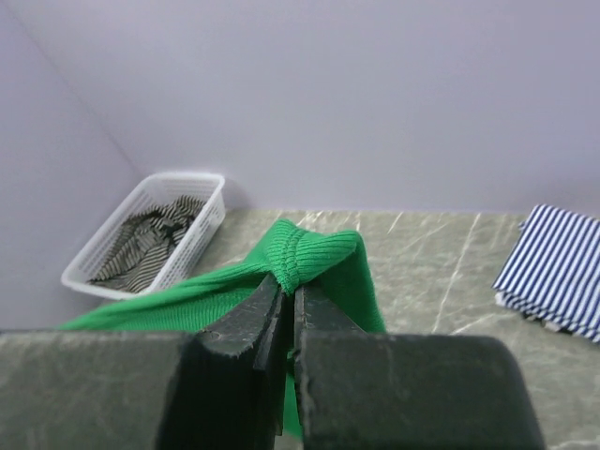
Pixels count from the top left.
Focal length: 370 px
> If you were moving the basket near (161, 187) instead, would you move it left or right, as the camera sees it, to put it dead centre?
right
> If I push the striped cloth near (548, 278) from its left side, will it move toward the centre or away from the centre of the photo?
away from the centre
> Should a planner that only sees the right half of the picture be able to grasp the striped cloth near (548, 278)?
yes
